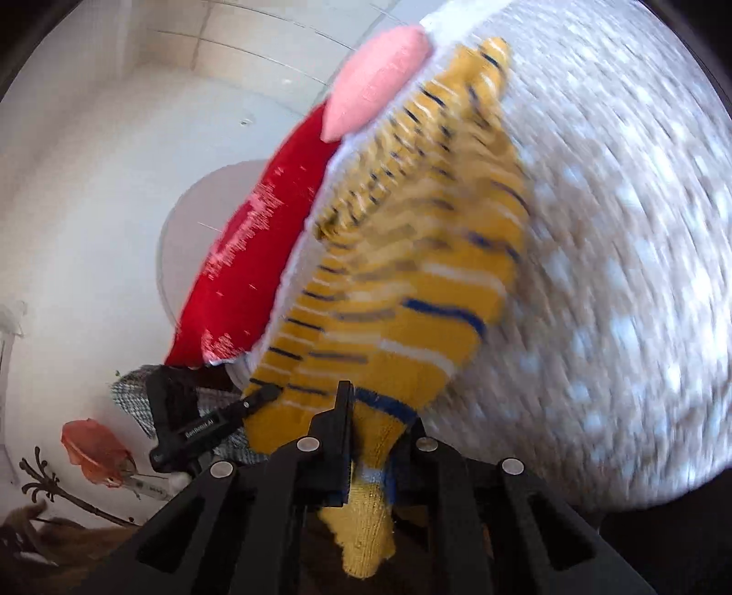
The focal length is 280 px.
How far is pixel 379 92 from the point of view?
0.53 metres

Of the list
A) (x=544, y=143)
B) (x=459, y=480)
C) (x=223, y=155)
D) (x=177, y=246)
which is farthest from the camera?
(x=223, y=155)

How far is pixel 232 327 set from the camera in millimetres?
745

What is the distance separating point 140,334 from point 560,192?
5.799ft

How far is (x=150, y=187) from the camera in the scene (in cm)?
134.2

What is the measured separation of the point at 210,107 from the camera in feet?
5.40

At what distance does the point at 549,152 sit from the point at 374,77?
1.975 feet

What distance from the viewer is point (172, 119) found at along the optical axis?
1449 mm

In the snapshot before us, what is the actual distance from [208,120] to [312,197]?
180.6 cm

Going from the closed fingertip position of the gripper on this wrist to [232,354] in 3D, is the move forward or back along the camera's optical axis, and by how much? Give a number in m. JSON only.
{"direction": "forward", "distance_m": 0.629}

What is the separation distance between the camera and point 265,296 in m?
0.77

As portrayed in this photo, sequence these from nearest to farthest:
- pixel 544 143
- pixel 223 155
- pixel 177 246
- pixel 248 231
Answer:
pixel 544 143, pixel 248 231, pixel 177 246, pixel 223 155

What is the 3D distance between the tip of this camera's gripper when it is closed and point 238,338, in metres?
0.72

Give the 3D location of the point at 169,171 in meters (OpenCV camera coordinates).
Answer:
(-1.326, -0.991, 1.423)

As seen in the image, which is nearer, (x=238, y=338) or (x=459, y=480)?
(x=459, y=480)

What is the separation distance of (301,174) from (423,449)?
2.998 feet

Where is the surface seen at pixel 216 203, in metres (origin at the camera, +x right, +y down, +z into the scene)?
(-0.944, -0.729, 1.561)

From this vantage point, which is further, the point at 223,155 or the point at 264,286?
the point at 223,155

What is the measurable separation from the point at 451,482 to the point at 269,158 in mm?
2338

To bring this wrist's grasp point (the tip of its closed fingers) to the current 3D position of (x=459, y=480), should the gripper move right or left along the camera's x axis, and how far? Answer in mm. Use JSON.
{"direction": "right", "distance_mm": 24}

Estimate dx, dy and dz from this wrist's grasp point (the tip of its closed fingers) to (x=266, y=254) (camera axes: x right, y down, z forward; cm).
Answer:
(-27.1, -21.0, 63.0)

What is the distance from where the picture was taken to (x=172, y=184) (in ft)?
4.69

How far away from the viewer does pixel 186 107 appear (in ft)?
4.97

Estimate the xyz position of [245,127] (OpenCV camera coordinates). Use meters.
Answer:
(-0.960, -1.559, 1.807)

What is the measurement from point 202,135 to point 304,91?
96.4 cm

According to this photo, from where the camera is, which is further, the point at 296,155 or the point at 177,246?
the point at 177,246

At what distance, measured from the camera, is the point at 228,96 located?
5.699 feet
